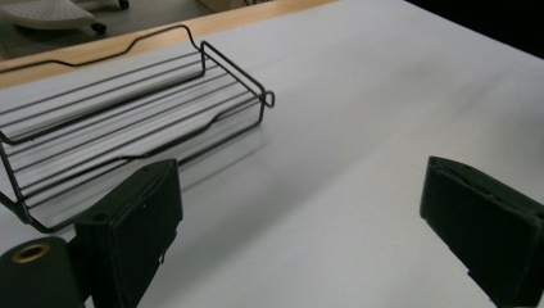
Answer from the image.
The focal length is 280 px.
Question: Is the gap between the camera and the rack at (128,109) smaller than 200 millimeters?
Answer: no

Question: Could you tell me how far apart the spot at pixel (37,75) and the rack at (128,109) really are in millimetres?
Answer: 142 millimeters

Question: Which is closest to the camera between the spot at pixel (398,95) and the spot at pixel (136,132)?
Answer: the spot at pixel (136,132)

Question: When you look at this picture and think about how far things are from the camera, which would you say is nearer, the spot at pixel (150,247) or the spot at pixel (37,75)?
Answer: the spot at pixel (150,247)

